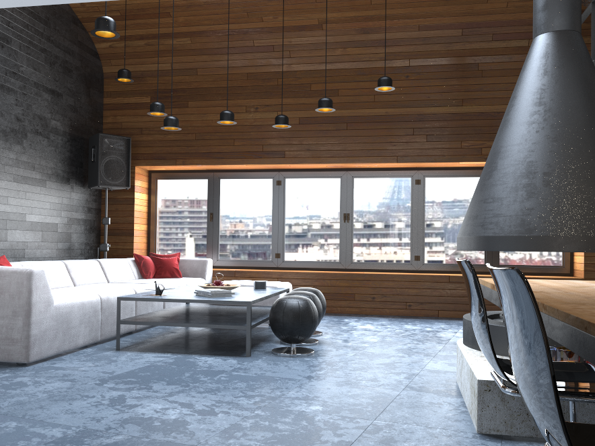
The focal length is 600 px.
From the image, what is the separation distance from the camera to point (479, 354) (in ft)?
11.4

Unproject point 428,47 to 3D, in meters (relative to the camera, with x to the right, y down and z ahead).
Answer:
(1.65, -2.22, 7.62)

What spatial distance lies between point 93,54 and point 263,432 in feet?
22.6

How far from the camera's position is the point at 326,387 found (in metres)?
3.64

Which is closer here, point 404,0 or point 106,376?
point 106,376

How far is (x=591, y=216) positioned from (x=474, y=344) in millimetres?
1006

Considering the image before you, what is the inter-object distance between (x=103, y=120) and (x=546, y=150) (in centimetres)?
660

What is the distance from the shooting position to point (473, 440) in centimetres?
266

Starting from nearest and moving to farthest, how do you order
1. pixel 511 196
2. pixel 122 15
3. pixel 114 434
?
pixel 114 434, pixel 511 196, pixel 122 15

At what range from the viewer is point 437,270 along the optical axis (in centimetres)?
799

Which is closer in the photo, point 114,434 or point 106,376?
point 114,434

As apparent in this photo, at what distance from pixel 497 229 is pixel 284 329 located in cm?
191

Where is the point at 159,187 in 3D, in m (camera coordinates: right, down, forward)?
(-2.02, -0.52, 8.75)

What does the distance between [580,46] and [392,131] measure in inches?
161

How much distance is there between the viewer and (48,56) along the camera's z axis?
7.15 metres

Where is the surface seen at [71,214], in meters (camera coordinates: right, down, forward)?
(-2.91, -0.10, 7.64)

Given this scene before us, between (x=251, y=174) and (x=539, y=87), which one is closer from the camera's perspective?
(x=539, y=87)

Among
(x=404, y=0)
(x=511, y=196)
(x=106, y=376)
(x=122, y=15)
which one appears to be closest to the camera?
(x=511, y=196)

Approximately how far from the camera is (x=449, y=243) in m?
8.00

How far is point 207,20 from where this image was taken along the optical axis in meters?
7.67

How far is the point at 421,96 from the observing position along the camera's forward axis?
25.2 ft

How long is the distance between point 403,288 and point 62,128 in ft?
15.6

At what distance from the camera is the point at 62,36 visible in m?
7.43
